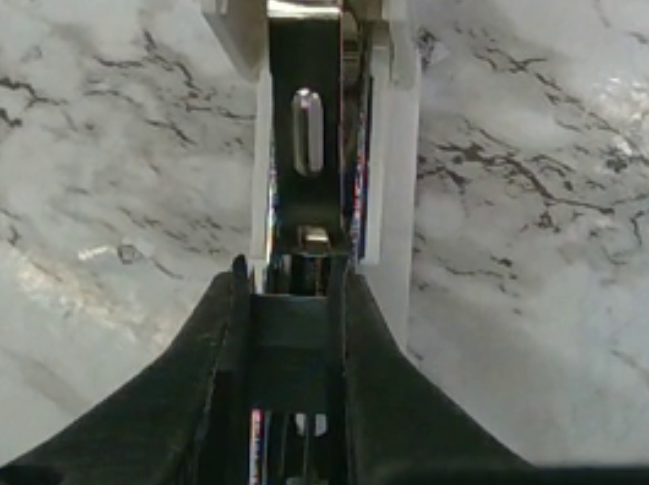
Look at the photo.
(1) How far is the stapler at (309,109) from me, looking through this camera? No need to be exact.
Solution: Somewhere near 143mm.
(2) How much greater is the camera distance to pixel (123,309) than to pixel (395,69)? No need to be exact.
Solution: 40mm, approximately.
(3) For the log: distance between pixel (282,282) and the stapler at (309,109)? No need to be exact.
Solution: It's about 29mm.
(4) What's the camera's distance to pixel (282,282)? No need to be exact.
Solution: Its depth is about 155mm.
